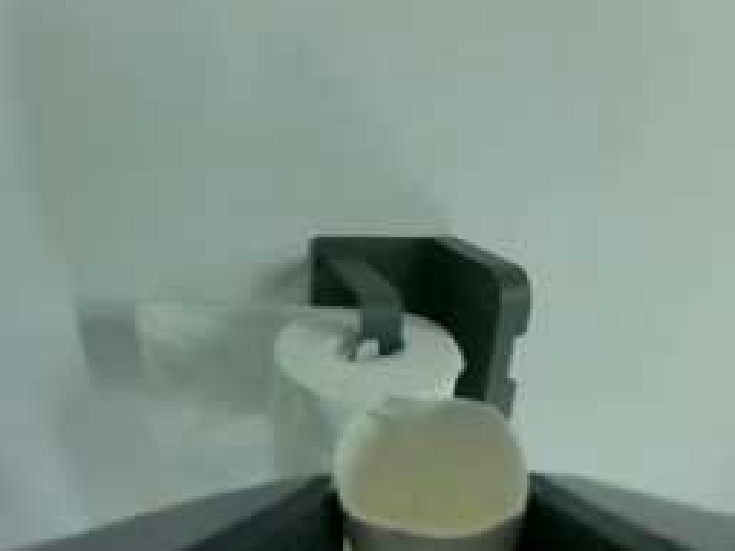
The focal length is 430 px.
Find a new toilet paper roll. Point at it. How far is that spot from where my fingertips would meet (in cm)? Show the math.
Where the fingertips would meet: pixel (446, 461), depth ≈ 11.0 cm
New toilet paper roll: pixel (327, 388), depth ≈ 17.2 cm
Forward = object depth − fingertip depth = 17.2 − 11.0 = 6.2 cm
Right of the fingertips ≈ -4.5 cm
Down from the fingertips ≈ -0.2 cm
Straight-line distance = √(forward² + right² + down²) = √(6.2² + (-4.5)² + (-0.2)²) = 7.7 cm
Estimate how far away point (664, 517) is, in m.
0.06
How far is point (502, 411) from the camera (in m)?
0.23
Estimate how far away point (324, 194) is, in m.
0.25
